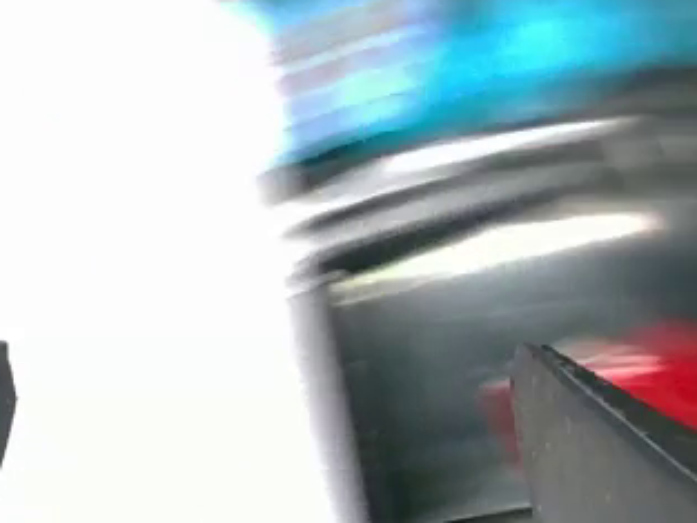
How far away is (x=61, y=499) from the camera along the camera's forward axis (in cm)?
45.4

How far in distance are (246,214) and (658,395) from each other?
0.183 metres

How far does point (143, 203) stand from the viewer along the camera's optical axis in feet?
1.331

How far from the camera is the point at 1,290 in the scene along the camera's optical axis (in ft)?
1.527

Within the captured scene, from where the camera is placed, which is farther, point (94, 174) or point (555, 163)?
point (94, 174)

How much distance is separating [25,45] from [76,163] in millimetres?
72

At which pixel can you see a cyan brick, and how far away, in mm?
(497, 32), 282 mm

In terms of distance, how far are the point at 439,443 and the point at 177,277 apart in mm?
153

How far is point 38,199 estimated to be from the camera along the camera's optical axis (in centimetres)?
44.4

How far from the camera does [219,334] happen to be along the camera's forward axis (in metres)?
0.388

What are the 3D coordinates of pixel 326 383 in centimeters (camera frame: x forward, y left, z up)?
(31.7, 0.8, -4.4)

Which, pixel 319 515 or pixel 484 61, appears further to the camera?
pixel 319 515

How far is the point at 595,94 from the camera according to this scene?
27.1cm

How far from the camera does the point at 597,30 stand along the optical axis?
0.270 meters

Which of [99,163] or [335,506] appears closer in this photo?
[335,506]

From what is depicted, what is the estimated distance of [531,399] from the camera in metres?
0.141

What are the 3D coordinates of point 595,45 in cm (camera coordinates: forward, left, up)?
(27.0, -7.5, 6.6)

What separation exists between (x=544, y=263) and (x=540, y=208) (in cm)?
1.8
